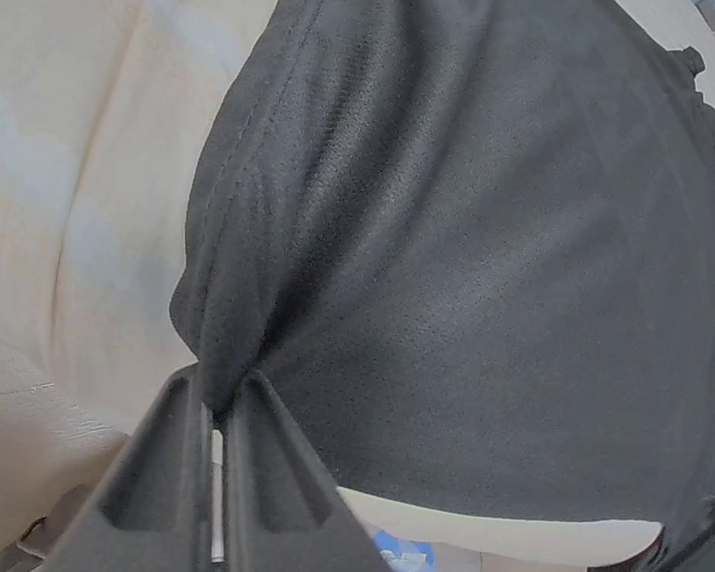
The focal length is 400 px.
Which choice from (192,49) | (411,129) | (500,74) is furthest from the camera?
(500,74)

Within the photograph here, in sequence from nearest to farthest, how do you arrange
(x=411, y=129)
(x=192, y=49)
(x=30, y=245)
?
1. (x=30, y=245)
2. (x=192, y=49)
3. (x=411, y=129)

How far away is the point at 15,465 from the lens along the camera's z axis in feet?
1.24

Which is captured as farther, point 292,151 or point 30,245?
point 292,151

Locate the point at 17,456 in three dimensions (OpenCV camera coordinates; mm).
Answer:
(-379, 241, 378)

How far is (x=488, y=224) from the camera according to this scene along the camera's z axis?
0.17 m

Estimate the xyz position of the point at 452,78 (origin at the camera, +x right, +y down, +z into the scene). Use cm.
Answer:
(4.4, -8.2, 15.9)

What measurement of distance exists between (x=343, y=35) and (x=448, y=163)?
0.210ft

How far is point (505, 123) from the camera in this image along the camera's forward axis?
0.18 metres

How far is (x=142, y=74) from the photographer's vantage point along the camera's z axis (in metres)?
0.10

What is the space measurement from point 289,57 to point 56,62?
0.08m

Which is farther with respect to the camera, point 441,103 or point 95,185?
point 441,103

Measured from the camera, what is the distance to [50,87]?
0.08 m

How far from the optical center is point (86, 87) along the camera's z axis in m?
0.09

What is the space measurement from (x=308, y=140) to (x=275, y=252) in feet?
0.12

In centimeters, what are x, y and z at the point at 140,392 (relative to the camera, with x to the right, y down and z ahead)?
(-6.3, 3.6, 11.4)

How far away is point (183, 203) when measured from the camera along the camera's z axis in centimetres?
10.1

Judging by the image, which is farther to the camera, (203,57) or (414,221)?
(414,221)

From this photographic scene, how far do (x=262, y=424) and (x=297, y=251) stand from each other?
0.06 meters

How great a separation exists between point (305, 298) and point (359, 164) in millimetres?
47

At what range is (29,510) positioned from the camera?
384 millimetres

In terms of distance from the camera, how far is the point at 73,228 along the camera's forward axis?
88 mm

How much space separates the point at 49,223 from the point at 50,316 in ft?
0.09
